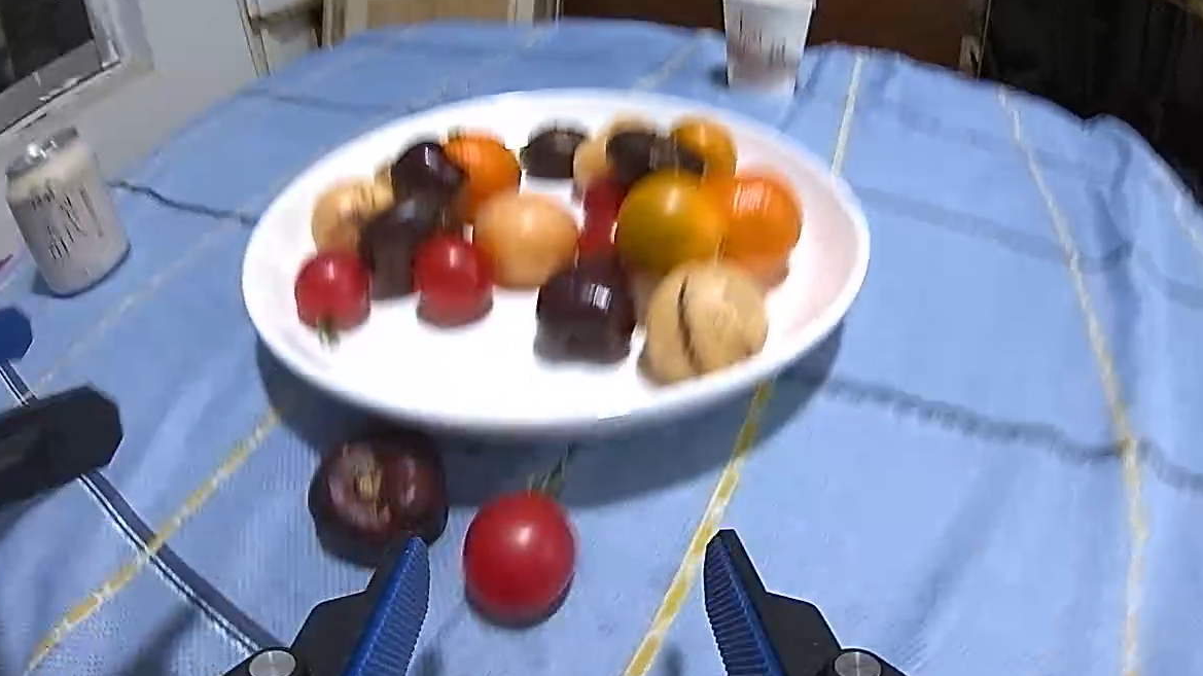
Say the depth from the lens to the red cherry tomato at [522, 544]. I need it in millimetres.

154

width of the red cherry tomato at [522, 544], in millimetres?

28

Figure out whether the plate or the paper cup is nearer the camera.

plate

